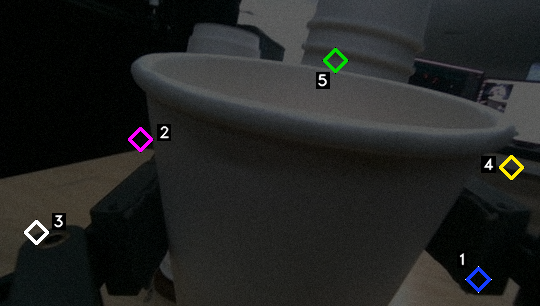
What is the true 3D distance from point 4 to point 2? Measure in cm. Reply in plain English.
They're about 192.2 cm apart.
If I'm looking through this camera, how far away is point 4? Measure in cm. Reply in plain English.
That's 137.4 cm.
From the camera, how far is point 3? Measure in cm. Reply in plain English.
Somewhere near 31.4 cm.
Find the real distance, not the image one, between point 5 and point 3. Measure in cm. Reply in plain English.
I get 37.0 cm.
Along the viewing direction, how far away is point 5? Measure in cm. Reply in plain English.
Roughly 18.7 cm from the viewpoint.
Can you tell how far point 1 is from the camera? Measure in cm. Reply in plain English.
It's 6.7 cm away.
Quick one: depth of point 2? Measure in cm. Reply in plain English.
Its depth is about 150.5 cm.
